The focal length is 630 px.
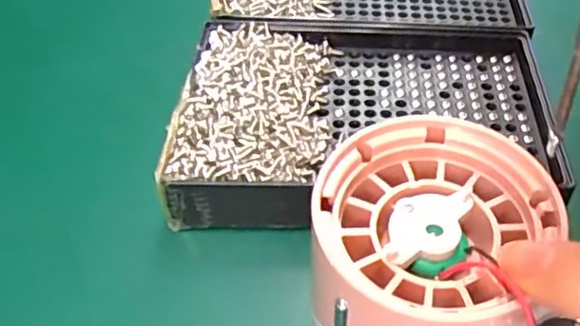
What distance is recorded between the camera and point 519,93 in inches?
9.52

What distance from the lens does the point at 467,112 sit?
0.237 m

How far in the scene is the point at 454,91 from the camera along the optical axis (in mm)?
243

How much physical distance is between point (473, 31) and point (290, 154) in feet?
0.330

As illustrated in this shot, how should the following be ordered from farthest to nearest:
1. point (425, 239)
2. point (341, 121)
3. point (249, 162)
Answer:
point (341, 121)
point (249, 162)
point (425, 239)

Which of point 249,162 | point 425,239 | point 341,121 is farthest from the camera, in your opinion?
point 341,121

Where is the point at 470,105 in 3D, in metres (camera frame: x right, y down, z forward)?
(0.070, -0.023, 0.238)

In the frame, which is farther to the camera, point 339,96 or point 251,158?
point 339,96

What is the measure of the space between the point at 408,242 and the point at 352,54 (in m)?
0.123

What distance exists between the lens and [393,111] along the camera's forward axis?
238 mm

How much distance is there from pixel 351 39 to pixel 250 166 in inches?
3.24

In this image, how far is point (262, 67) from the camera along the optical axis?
24.1 centimetres

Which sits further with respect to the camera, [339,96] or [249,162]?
[339,96]

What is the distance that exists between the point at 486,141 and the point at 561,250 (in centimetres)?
4.5

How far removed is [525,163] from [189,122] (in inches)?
4.55

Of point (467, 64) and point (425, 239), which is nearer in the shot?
point (425, 239)

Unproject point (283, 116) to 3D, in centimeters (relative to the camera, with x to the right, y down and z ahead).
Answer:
(-0.2, -1.7, 23.0)

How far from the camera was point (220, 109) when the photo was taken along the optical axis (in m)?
0.226

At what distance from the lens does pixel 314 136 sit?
22.8 cm

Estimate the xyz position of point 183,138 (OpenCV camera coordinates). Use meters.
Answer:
(-0.035, -0.009, 0.222)

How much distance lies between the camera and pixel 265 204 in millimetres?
208

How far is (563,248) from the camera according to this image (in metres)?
0.130

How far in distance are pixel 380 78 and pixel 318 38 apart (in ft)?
0.106
